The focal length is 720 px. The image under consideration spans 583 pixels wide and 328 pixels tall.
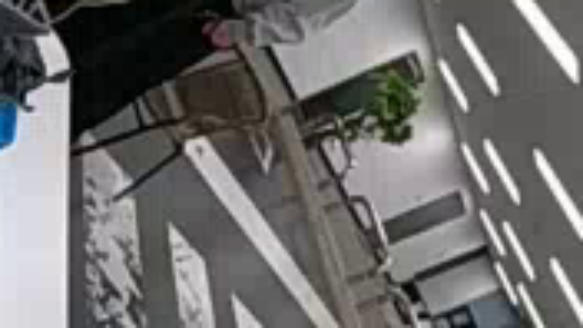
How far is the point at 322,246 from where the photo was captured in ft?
25.185

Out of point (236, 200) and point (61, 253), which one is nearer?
point (61, 253)

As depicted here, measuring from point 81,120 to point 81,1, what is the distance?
0.426m

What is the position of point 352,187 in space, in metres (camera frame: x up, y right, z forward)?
(-0.314, 0.802, 9.390)

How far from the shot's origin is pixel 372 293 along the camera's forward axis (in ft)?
26.827

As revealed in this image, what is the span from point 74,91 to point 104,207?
2.561 feet

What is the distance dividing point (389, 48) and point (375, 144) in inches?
49.67

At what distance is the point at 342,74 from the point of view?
9.582 meters

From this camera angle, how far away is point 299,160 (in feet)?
26.844

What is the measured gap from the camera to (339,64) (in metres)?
9.583

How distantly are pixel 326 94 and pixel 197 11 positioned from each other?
750.7 cm

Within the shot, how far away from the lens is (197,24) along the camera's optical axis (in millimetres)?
2229

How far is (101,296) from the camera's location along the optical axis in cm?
249.9

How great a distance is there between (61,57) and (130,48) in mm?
1240

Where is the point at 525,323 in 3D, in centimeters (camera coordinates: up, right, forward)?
(-209.2, 306.7, 924.4)

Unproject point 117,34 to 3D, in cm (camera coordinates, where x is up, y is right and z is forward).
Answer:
(36.4, -49.3, 208.9)

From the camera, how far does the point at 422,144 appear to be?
30.591 feet

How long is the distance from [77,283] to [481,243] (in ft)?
25.627

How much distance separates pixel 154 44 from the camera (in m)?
2.205
